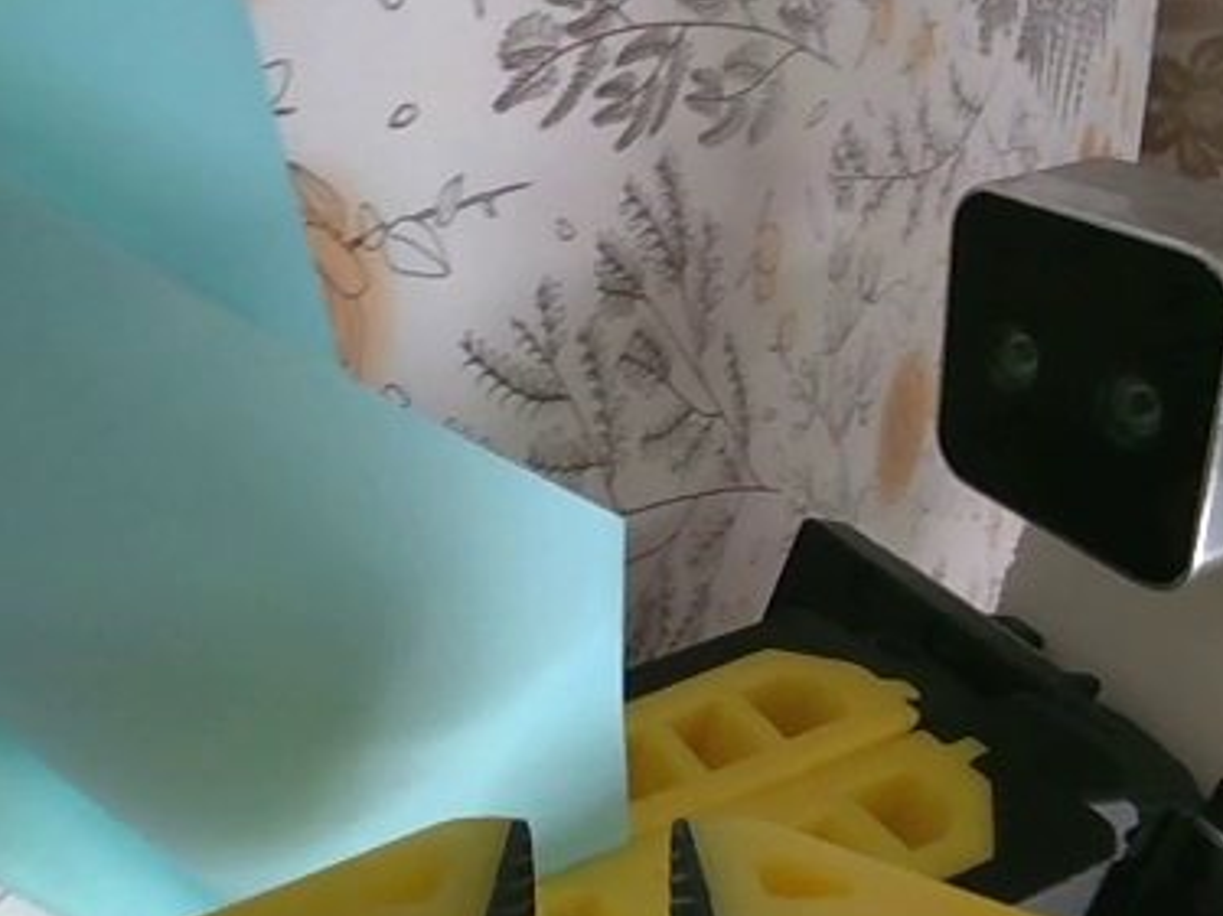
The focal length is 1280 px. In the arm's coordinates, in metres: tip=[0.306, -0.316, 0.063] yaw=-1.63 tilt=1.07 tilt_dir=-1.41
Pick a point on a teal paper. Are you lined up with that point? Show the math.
Teal paper: at (259, 601)
Where the gripper would land, going straight down: (320, 778)
Error right in the image ≈ -0.004 m
Error up in the image ≈ 0.017 m
Image right, in the arm's axes = (cos(yaw), sin(yaw)) = (cos(-1.63), sin(-1.63)) = (-0.059, -0.998)
Image up, in the arm's axes = (-sin(yaw), cos(yaw)) = (0.998, -0.059)
Move = error right × image right + error up × image up = -0.004 × (-0.059, -0.998) + 0.017 × (0.998, -0.059) = (0.017, 0.003) m
Goal = tip + move = (0.306, -0.316) + (0.017, 0.003) = (0.323, -0.313) m
Length of the move = √(0.017² + 0.003²) = 0.017 m
Lined up (within 0.02 m)? 0.017 < 0.02, so yes
